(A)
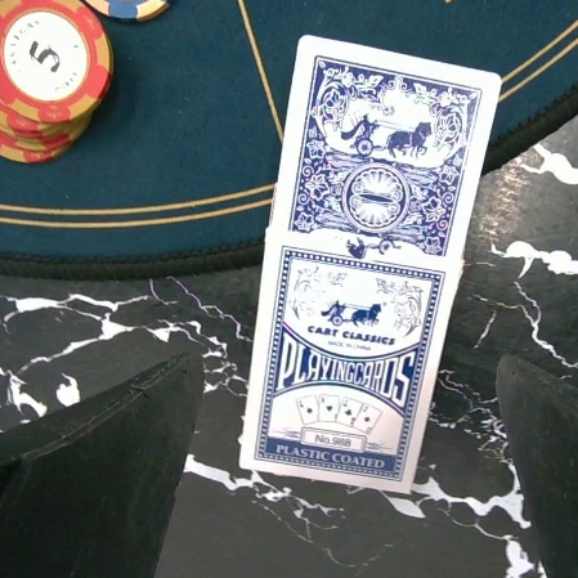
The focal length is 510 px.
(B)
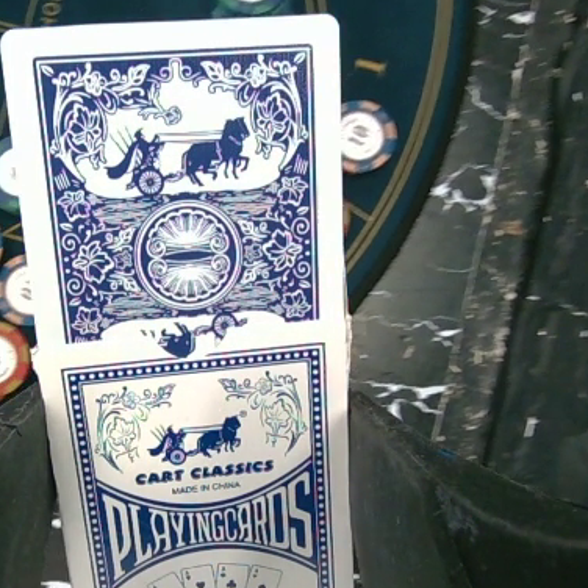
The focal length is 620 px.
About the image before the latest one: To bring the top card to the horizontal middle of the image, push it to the left.
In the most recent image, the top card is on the left.
